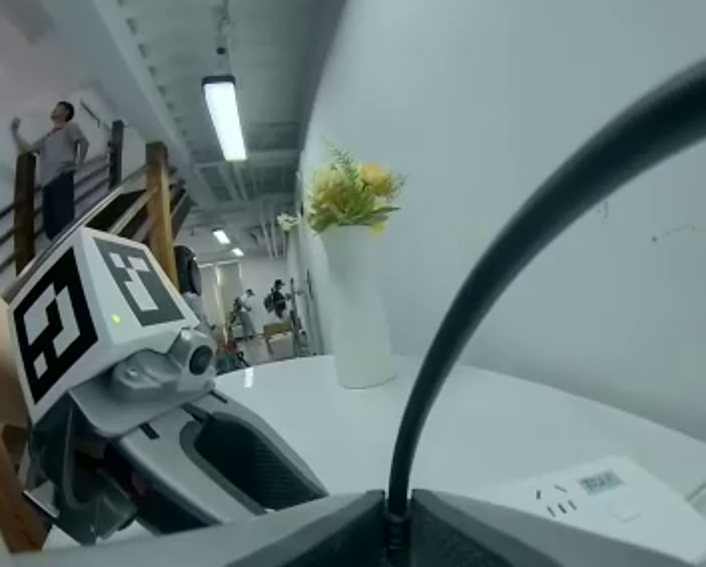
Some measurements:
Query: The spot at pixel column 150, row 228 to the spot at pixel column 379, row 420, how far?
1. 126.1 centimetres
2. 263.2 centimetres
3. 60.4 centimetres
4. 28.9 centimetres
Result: 2
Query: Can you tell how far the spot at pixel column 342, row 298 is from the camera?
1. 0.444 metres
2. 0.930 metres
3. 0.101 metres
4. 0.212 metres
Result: 1
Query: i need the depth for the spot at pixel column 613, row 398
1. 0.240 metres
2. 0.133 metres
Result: 1
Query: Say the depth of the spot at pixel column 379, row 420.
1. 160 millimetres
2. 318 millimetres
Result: 2
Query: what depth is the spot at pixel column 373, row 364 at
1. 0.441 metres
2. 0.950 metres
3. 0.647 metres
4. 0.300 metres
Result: 1
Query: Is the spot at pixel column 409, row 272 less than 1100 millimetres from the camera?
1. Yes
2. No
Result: 1
